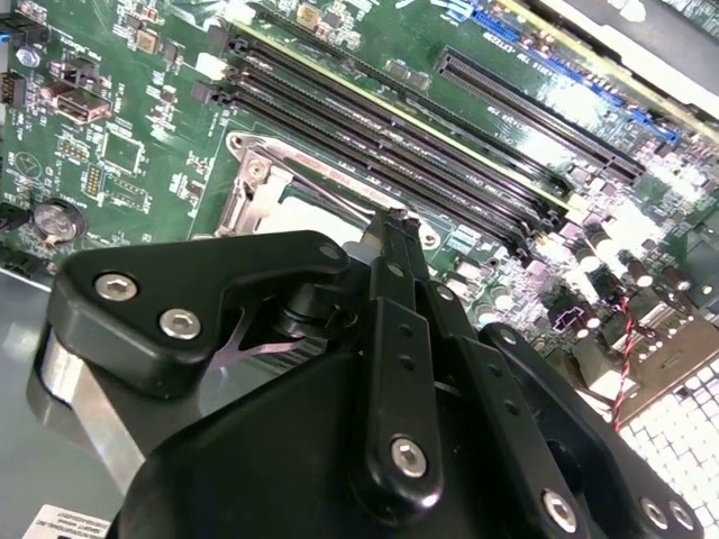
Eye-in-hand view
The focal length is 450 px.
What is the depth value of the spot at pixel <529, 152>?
177 mm.

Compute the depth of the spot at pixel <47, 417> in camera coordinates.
79 mm.

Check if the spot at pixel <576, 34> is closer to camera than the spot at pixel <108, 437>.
No.

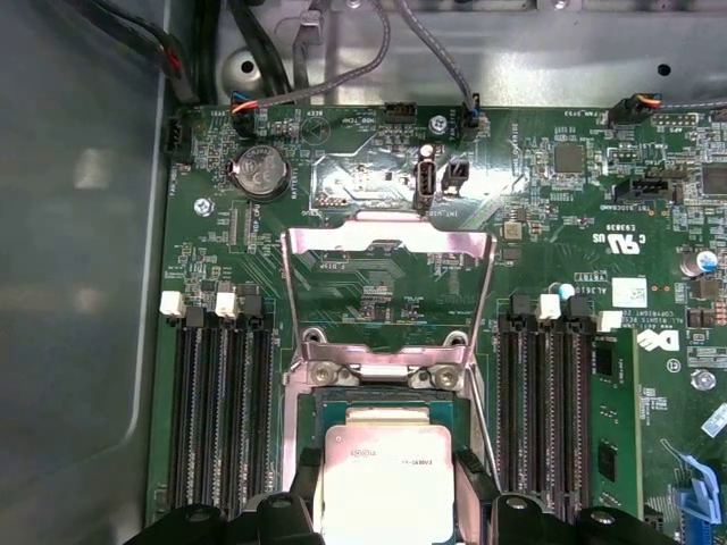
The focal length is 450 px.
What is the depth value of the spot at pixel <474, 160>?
181 mm.

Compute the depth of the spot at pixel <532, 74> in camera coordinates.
197 mm.

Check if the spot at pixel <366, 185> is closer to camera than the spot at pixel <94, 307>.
No.

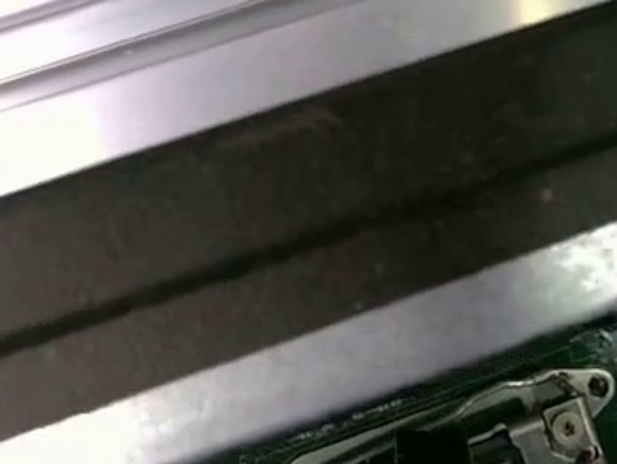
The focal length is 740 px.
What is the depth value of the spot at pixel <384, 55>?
218 mm.

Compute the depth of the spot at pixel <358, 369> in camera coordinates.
45 mm.

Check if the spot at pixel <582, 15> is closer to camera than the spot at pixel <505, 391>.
Yes.

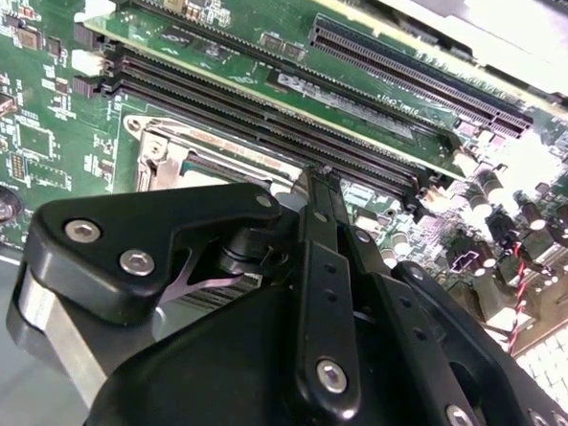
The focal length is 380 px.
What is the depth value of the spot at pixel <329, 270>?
93 mm.

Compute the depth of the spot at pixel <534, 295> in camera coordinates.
185 mm.

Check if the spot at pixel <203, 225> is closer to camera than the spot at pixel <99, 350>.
No.

